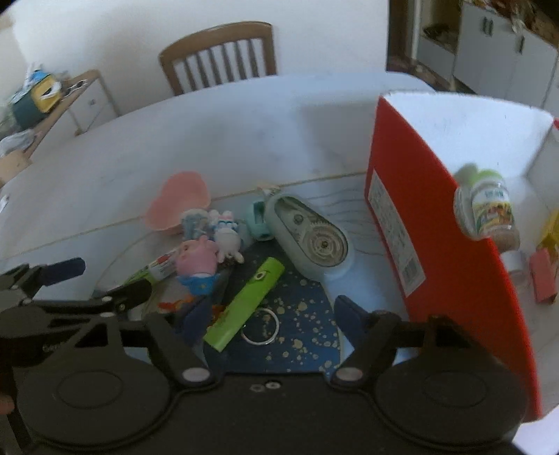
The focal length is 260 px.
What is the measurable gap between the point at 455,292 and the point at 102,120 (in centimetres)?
124.4

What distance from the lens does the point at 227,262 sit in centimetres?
21.5

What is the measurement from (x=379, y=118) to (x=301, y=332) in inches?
6.58

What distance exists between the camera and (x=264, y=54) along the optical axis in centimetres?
86.3

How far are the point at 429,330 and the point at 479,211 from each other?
0.181m

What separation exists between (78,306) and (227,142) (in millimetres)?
266

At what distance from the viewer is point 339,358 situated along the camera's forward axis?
0.169 m

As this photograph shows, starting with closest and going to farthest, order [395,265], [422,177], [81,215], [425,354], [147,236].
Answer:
1. [425,354]
2. [422,177]
3. [395,265]
4. [147,236]
5. [81,215]

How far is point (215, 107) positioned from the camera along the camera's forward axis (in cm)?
37.8

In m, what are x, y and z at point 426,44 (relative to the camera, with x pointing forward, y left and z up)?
(1.739, -1.542, 1.981)

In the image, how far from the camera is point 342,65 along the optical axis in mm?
961

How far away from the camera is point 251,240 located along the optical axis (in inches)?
9.08

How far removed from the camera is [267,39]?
2.626 ft

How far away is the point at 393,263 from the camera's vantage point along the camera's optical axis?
199 millimetres

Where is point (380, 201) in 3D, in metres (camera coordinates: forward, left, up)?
(0.202, -0.088, 0.032)

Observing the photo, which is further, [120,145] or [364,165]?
[120,145]

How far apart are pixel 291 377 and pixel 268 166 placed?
0.840 feet

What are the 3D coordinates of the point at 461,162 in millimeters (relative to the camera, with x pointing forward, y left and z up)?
(206, -191, 79)

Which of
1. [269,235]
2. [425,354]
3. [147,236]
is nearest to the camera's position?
[425,354]

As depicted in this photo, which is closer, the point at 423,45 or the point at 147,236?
the point at 147,236

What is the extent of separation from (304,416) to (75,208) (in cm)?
41.2

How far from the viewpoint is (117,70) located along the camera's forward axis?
80.4cm
